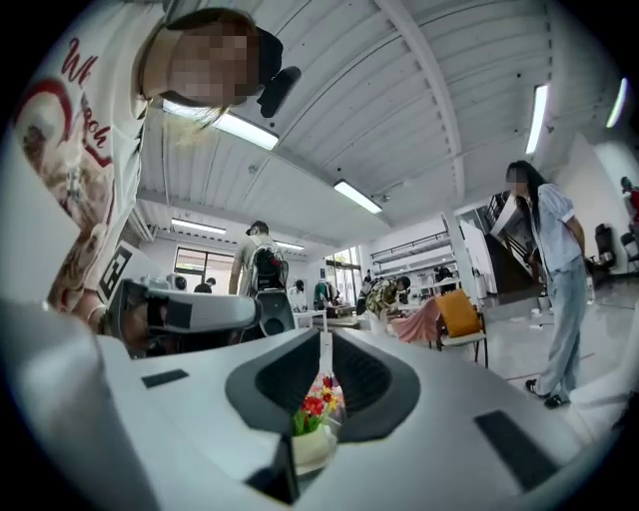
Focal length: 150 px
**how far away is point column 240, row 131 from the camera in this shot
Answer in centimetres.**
I'd estimate 110.9cm.

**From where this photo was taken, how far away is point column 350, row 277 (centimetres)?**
Maybe 594.3cm.

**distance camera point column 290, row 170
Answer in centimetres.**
The camera is 212.6cm from point column 290, row 170.

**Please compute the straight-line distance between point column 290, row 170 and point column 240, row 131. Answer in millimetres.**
Best guess: 1061mm.

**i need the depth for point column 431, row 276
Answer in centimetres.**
It's 274.5cm away.

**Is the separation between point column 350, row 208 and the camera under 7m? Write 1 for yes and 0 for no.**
1

